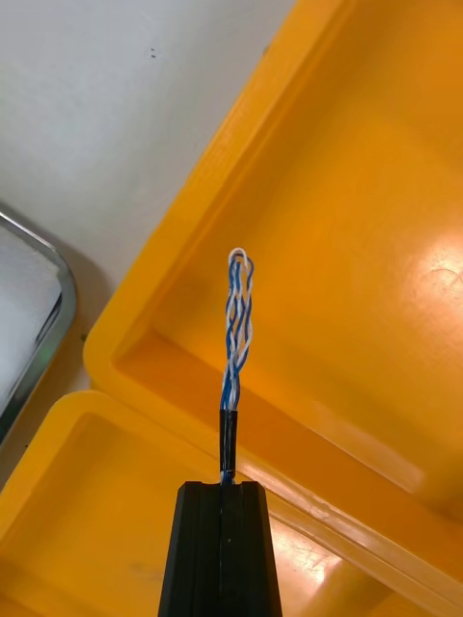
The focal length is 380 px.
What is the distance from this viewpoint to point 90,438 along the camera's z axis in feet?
0.976

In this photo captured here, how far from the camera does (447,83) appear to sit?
0.220 metres

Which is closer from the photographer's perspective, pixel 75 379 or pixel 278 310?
pixel 278 310

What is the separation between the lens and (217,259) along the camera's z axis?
0.833ft

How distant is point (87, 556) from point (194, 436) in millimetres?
211

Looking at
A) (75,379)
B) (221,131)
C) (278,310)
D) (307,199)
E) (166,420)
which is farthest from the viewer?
(75,379)

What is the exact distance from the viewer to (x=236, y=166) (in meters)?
0.179

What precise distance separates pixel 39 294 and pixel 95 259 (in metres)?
0.046

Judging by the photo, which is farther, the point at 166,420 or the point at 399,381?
the point at 399,381

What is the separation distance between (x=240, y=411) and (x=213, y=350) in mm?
47

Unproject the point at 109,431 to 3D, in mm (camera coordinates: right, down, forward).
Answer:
(-88, 96, 295)

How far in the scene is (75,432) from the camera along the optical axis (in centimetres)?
22.8

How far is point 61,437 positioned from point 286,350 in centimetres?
15.5

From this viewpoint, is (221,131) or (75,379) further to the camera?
(75,379)

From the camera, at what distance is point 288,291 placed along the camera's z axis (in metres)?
0.258

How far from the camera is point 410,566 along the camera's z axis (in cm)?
23.5

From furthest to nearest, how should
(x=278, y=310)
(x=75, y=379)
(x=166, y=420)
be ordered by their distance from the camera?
(x=75, y=379), (x=278, y=310), (x=166, y=420)

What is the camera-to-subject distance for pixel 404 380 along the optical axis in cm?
27.2

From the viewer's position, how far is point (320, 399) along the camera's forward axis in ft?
0.914

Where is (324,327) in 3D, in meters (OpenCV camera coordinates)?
(0.070, 0.013, 0.264)

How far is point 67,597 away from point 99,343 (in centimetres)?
29.4

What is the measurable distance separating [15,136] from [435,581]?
388 millimetres

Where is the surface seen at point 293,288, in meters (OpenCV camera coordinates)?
(0.047, -0.013, 0.257)
